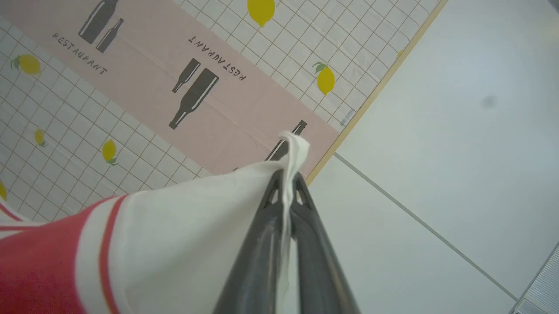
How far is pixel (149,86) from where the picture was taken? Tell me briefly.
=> Somewhere near 0.540 metres.
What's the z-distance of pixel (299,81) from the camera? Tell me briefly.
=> 0.579 metres, roughly.
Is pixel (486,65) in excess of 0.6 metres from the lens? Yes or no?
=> yes
